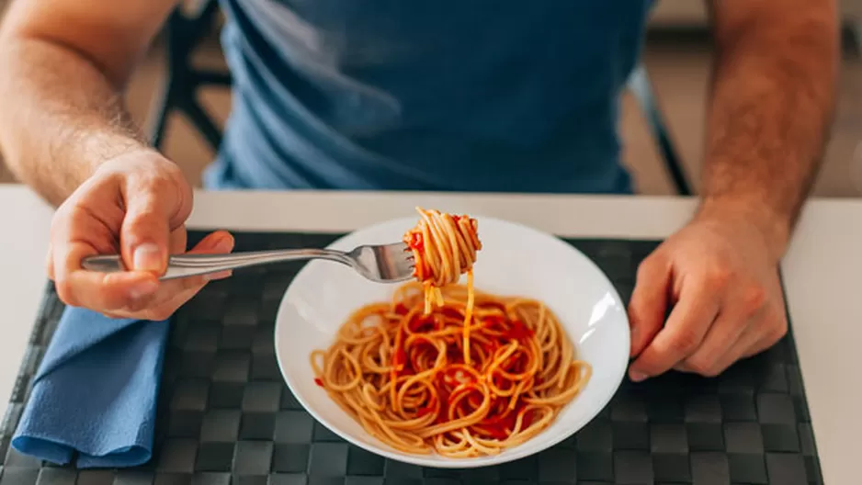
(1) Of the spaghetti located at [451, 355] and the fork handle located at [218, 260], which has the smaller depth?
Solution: The fork handle
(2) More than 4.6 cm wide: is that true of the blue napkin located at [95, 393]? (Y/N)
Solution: Y
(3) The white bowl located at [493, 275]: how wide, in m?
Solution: ~0.222 m
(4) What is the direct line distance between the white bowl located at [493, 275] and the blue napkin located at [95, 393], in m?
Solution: ~0.266 m
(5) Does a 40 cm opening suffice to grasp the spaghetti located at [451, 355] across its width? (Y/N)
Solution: Y
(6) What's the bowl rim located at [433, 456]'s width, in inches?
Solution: ~7.5 in
